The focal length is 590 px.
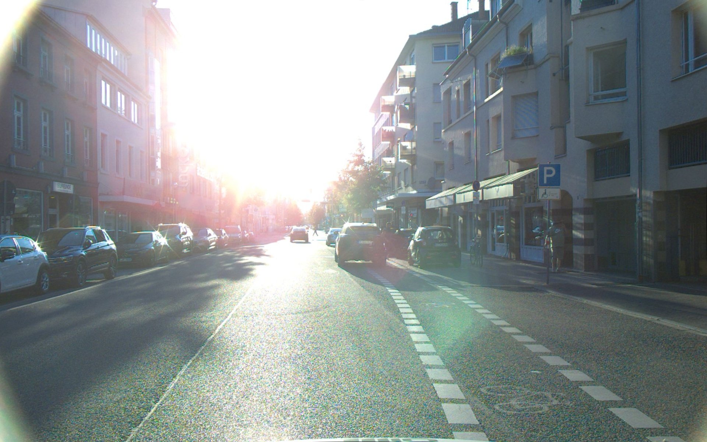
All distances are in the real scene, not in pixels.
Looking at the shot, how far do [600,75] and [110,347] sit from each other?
54.1ft

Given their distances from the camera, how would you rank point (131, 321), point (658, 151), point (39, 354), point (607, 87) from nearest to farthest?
1. point (39, 354)
2. point (131, 321)
3. point (658, 151)
4. point (607, 87)

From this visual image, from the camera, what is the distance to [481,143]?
3101 cm

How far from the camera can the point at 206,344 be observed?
7.80 metres

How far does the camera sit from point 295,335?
8.44m

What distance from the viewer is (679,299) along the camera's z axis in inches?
482

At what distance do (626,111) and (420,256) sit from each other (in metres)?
9.22

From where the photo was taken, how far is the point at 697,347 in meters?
7.82

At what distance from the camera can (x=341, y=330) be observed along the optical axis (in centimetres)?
905

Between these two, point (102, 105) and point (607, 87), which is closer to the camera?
point (607, 87)

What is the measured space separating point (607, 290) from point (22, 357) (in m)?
12.3

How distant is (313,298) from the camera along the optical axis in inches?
510

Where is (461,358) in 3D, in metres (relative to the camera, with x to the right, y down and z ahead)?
(1.22, 1.60, 7.07)

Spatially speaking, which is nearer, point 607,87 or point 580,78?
point 580,78

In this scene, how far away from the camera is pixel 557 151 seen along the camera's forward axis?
857 inches

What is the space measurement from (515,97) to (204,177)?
44224 mm

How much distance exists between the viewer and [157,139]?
4182 centimetres

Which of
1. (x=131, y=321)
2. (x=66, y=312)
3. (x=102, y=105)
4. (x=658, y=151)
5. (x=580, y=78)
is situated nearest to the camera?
(x=131, y=321)

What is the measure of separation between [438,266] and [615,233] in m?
6.48

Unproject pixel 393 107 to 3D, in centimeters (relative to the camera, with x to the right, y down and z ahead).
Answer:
(356, -1080, 6119)

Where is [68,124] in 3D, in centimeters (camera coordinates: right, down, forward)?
(-1361, -416, 2780)

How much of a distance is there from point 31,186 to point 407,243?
16561mm

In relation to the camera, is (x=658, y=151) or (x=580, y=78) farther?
(x=580, y=78)
